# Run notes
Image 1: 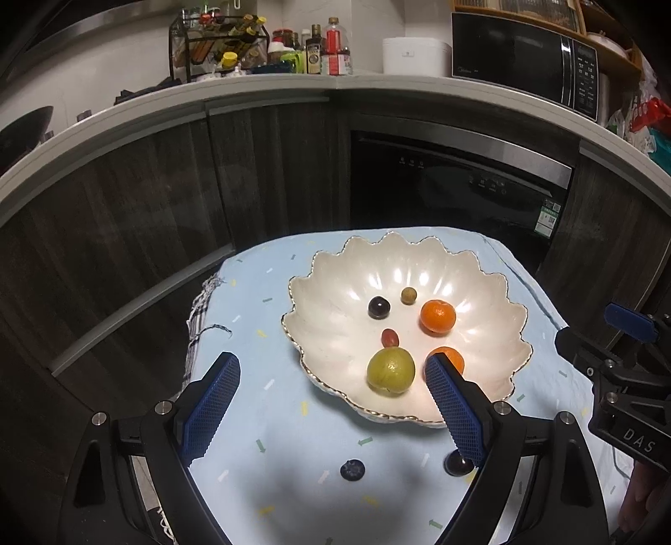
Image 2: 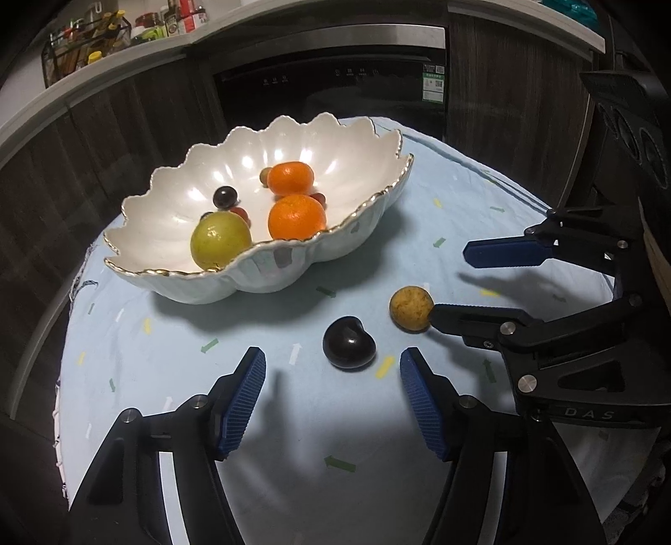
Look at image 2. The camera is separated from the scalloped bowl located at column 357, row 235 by 145 mm.
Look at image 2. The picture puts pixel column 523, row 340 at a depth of 75 mm.
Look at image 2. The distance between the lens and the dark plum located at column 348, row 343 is 130 mm.
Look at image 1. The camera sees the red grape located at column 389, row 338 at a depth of 286 mm.
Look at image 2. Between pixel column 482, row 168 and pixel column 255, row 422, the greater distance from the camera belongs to pixel column 482, row 168.
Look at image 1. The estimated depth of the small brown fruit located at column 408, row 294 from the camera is 341 mm.
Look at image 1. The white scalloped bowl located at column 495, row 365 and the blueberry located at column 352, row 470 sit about 188 mm from each other.
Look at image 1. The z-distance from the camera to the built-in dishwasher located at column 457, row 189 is 528 mm.
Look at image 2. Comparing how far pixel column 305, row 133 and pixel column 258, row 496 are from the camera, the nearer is pixel column 258, row 496.
